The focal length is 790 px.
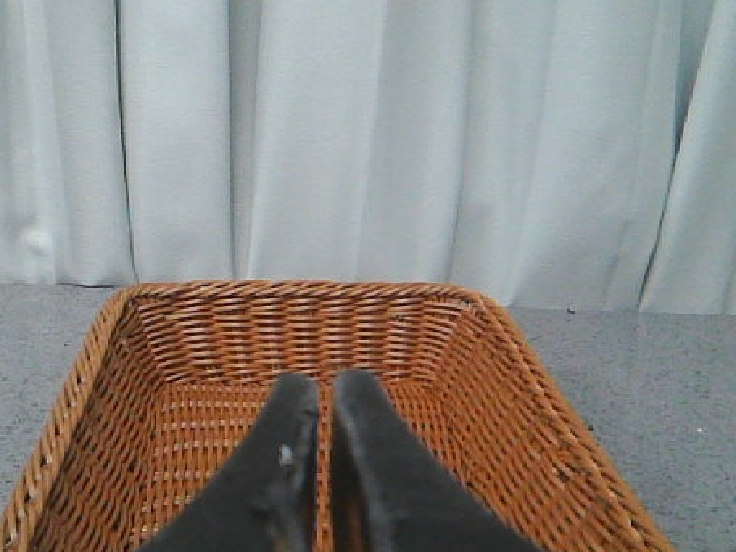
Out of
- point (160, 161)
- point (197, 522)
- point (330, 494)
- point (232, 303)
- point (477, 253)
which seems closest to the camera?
point (197, 522)

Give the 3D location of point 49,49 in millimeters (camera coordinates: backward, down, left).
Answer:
(-557, -163, 230)

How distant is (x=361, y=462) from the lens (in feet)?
0.276

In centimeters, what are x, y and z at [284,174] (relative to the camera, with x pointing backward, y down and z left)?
(-62.4, -8.1, 6.7)

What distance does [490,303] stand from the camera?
502 millimetres

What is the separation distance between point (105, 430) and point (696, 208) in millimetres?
495

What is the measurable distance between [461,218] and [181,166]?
236 millimetres

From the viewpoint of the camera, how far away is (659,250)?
67.1cm

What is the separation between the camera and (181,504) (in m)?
0.386

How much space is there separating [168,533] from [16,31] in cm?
58.9

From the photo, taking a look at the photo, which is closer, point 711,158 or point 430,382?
point 430,382

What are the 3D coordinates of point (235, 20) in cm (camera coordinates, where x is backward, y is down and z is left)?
(-58.4, -19.2, 9.9)

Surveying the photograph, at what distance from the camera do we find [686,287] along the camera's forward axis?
0.692 metres

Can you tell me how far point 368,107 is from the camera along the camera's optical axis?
1.979ft

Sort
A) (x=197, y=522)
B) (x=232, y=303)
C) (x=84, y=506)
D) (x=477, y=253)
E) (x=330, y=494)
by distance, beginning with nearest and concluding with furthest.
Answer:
(x=197, y=522)
(x=330, y=494)
(x=84, y=506)
(x=232, y=303)
(x=477, y=253)

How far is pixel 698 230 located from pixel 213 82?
0.408 m

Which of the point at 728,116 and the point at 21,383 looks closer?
the point at 21,383

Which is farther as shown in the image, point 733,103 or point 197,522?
point 733,103

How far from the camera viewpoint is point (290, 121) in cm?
60.7

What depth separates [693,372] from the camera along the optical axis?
598 mm

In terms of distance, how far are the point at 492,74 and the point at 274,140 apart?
0.184 m

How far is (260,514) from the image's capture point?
0.235 ft

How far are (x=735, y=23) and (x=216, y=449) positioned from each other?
18.91 inches
